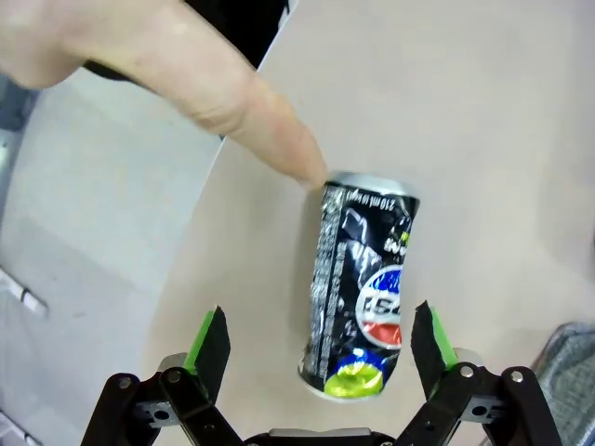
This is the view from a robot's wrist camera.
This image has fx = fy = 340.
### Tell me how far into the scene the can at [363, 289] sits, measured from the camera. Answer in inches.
~6.0 in

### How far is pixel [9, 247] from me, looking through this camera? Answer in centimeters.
~107.6 cm

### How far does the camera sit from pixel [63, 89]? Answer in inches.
~39.9 in

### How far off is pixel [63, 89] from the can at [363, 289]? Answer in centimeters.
~140.6 cm

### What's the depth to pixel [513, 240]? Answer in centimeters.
~19.8 cm

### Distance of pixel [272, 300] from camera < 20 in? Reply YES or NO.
YES

